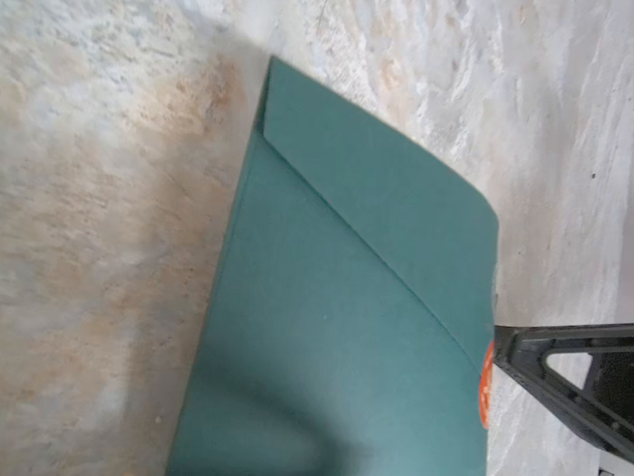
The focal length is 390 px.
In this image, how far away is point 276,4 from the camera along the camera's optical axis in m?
0.12

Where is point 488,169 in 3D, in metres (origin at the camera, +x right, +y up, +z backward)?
(0.090, 0.032, -0.229)

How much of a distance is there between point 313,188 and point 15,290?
8.0cm

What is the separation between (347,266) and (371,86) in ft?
0.22

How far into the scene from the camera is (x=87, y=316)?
8.0cm

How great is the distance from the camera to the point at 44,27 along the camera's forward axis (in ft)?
0.25

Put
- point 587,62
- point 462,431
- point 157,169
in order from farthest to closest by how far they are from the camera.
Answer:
point 587,62
point 462,431
point 157,169

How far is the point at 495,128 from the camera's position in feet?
0.76

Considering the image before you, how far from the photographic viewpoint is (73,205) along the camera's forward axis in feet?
0.26

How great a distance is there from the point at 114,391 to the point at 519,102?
0.845ft

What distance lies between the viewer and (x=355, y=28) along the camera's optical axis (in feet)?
0.48

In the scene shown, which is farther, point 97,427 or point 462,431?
point 462,431

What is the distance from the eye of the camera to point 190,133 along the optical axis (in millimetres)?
100

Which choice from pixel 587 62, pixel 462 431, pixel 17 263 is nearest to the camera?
pixel 17 263

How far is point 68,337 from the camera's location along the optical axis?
0.255 ft

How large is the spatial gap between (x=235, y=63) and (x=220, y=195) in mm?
33

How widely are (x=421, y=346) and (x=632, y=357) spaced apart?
11.4cm

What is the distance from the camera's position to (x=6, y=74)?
72mm

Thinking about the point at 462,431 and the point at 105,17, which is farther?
the point at 462,431

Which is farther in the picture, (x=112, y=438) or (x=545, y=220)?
(x=545, y=220)

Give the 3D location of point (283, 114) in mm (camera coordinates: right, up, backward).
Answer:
(-11, 33, -119)

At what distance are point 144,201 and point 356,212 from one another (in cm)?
6.6

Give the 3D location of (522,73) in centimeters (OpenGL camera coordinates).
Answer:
(11.6, 8.6, -25.5)
